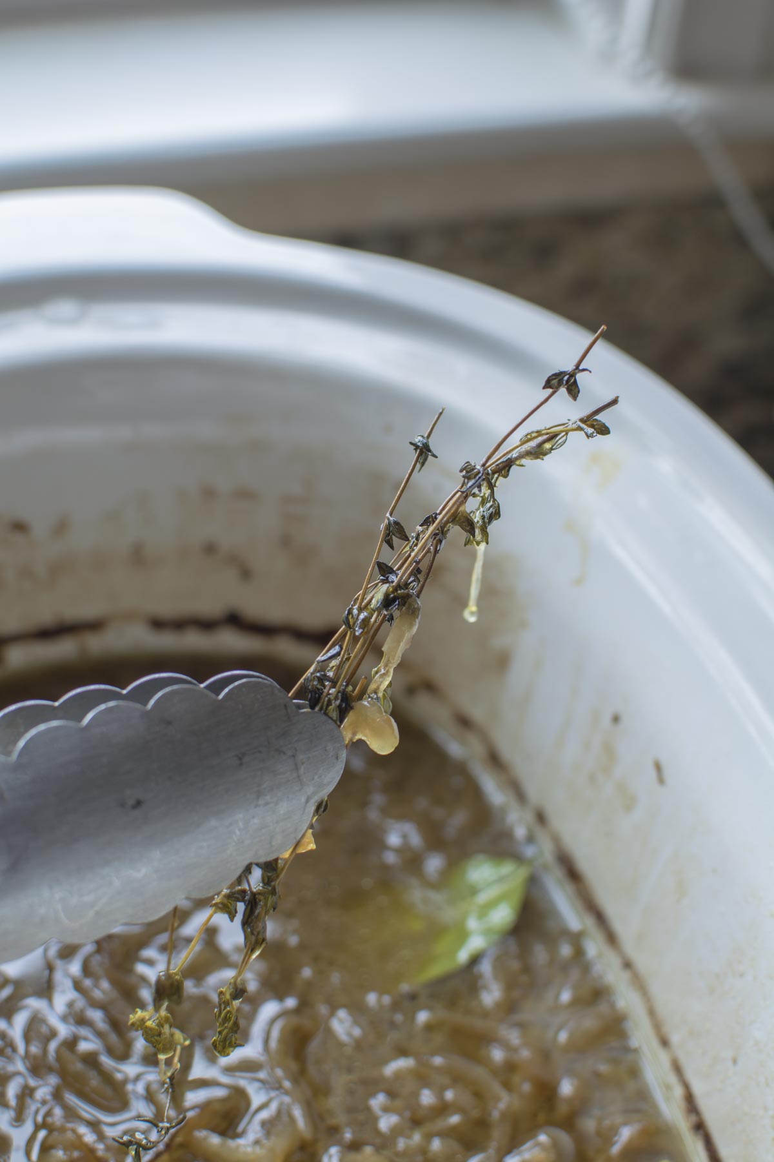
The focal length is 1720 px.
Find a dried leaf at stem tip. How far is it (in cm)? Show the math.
Pixel: (228, 1019)
Opposite edges: (223, 1057), (232, 980)
Apparent size = √((232 - 223)² + (1057 - 980)²) = 78 px
Physical size ≈ 1.1 cm
Distance = focal length × physical size / apparent size = 1720 × 1.1 / 78 = 24.3 cm
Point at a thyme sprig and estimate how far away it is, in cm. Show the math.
Pixel: (433, 540)
Opposite edges: (294, 696), (604, 326)
Apparent size = √((604 - 294)² + (696 - 326)²) = 483 px
Physical size ≈ 6.2 cm
Distance = focal length × physical size / apparent size = 1720 × 6.2 / 483 = 22.1 cm
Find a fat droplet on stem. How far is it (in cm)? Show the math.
Pixel: (475, 586)
Opposite edges: (469, 621), (482, 543)
Apparent size = √((482 - 469)² + (621 - 543)²) = 79 px
Physical size ≈ 1.2 cm
Distance = focal length × physical size / apparent size = 1720 × 1.2 / 79 = 26.1 cm
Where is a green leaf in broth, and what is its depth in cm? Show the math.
Pixel: (438, 920)
Opposite edges: (368, 953), (528, 876)
Apparent size = √((528 - 368)² + (953 - 876)²) = 178 px
Physical size ≈ 3.4 cm
Distance = focal length × physical size / apparent size = 1720 × 3.4 / 178 = 32.9 cm
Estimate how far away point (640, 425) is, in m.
0.322
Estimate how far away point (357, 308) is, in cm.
34.8
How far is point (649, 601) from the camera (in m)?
0.301
